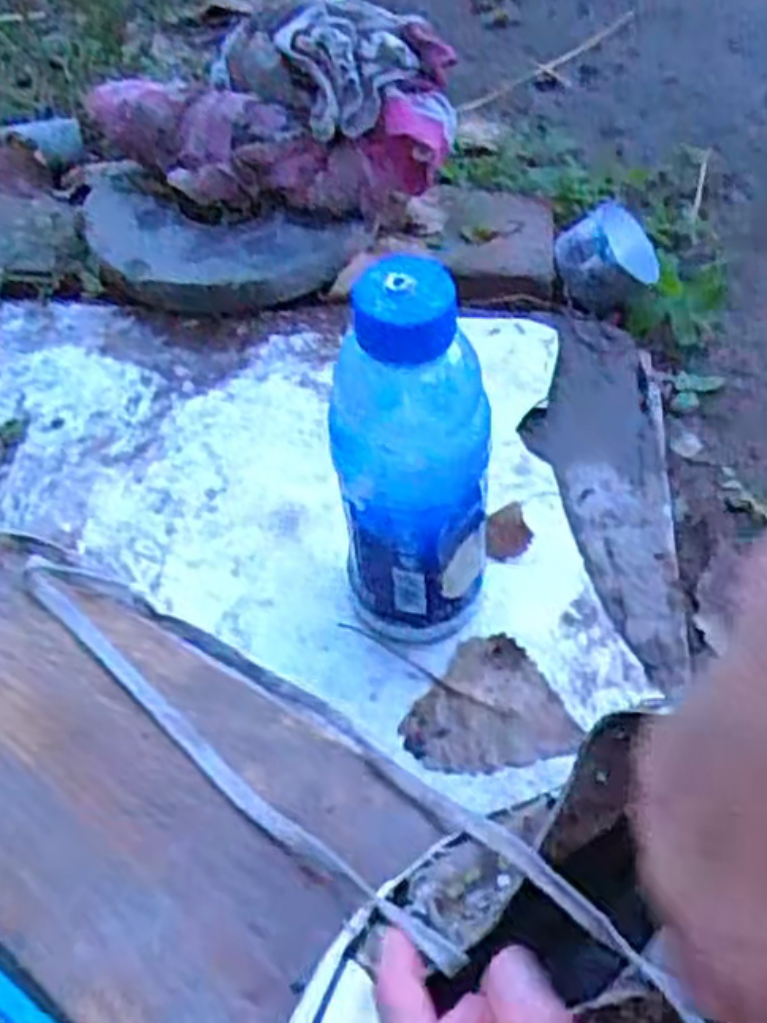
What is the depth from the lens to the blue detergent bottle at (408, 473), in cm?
47.3
